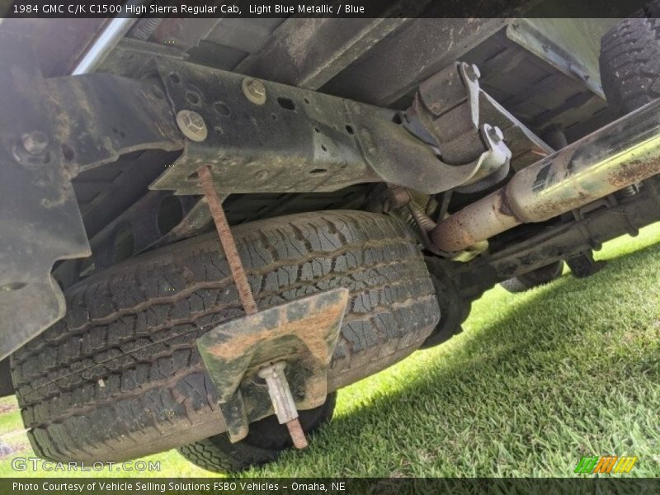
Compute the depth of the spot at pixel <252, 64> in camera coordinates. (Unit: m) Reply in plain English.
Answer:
It's about 0.933 m away.
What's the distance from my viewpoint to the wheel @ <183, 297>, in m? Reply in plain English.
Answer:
That's 0.951 m.
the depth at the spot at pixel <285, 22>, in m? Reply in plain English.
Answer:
Roughly 0.900 m from the viewpoint.
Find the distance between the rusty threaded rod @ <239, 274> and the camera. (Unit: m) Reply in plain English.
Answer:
The camera is 0.784 m from the rusty threaded rod @ <239, 274>.
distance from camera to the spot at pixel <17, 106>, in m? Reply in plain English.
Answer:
The depth is 0.724 m.
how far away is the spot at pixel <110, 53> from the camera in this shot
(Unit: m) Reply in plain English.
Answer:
Approximately 0.784 m.
